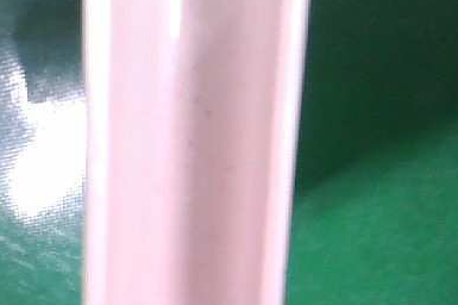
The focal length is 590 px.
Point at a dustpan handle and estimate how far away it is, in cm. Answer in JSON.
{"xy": [193, 50], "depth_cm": 10.6}
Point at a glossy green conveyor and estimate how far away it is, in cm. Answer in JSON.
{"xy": [428, 296], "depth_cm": 18.6}
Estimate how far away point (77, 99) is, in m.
0.163
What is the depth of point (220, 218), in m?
0.109
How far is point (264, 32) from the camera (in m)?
0.098
